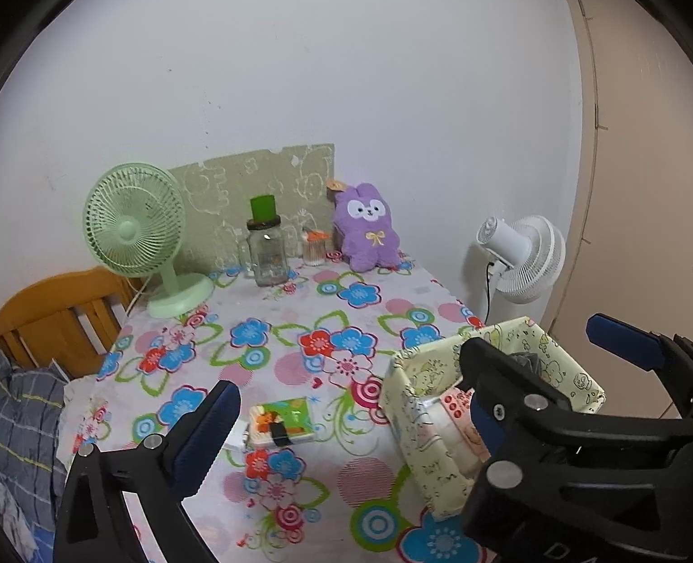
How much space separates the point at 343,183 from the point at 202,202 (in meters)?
0.354

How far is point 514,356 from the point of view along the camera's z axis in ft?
0.840

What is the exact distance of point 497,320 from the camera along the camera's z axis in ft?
3.746

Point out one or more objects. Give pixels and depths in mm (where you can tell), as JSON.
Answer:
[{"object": "purple plush bunny", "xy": [369, 234], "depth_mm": 612}, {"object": "green lid", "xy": [263, 209], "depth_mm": 524}, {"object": "wooden chair", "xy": [53, 314]}, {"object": "small orange-lidded jar", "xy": [316, 250], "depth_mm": 650}, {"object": "green tissue pack", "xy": [283, 422], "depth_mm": 271}, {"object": "green desk fan", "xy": [134, 228], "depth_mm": 361}]

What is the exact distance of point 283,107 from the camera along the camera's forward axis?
54.6 cm

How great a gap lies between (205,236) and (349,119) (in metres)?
0.457

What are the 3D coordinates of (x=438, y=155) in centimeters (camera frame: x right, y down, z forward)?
(25.6, -36.1, 70.5)

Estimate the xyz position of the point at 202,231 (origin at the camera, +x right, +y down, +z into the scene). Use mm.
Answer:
(-358, -130, 623)

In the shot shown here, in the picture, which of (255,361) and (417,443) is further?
(255,361)

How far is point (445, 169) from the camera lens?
731mm

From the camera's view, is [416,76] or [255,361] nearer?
[255,361]

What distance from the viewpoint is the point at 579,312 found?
92.6 cm

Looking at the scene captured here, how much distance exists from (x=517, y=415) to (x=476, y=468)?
0.744ft

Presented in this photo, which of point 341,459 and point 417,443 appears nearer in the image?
point 417,443

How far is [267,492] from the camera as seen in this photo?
214 mm

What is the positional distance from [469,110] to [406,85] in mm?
217

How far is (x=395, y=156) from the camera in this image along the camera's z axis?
677 mm

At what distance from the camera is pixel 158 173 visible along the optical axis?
359 millimetres
